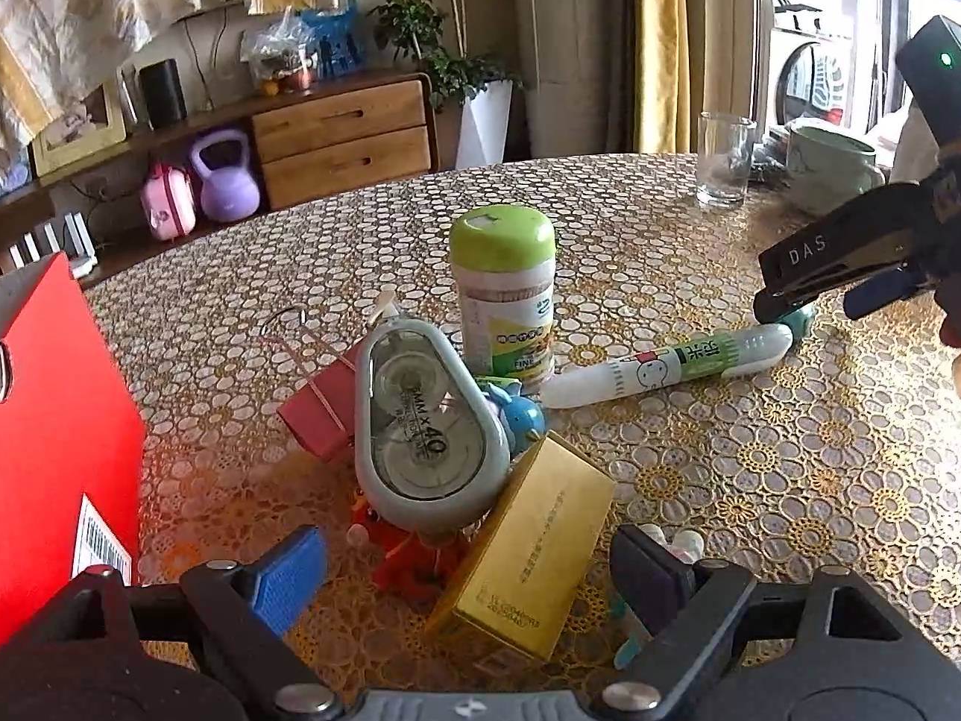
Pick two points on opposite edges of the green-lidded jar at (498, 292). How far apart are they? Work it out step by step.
True size ≈ 3.9 cm
Opposite edges: (458, 291), (553, 295)
Apparent size = √((553 − 458)² + (295 − 291)²) = 95 px
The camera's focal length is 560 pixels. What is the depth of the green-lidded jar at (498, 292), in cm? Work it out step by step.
Depth = focal length × true size ÷ apparent size = 560 × 3.9 ÷ 95 = 23.0 cm
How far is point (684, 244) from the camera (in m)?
0.370
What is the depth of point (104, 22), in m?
1.043
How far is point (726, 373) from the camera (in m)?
0.246
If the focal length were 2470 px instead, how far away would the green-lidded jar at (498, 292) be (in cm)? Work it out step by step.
Depth = focal length × true size ÷ apparent size = 2470 × 3.9 ÷ 95 = 101.4 cm
